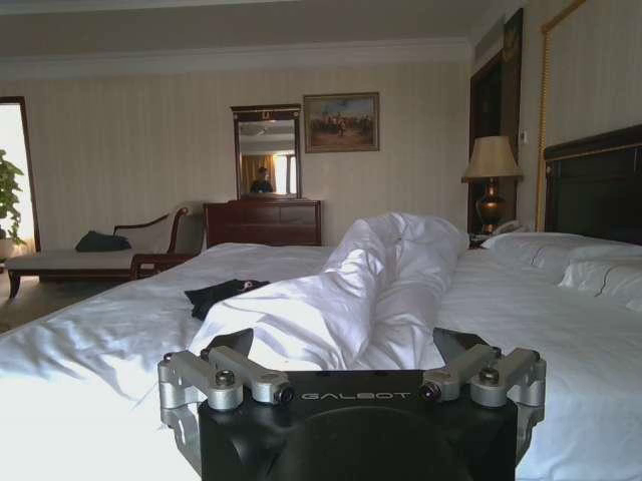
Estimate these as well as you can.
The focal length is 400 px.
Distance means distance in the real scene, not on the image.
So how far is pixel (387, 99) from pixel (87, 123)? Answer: 3.21 meters.
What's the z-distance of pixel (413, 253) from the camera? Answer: 1.11 meters.
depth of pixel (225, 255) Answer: 2.03 meters.
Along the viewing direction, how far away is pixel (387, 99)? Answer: 4.05 meters.
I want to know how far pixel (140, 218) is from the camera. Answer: 4.33 meters.
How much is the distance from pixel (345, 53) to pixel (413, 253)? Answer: 3.52 meters.
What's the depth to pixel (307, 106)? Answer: 4.09 meters.
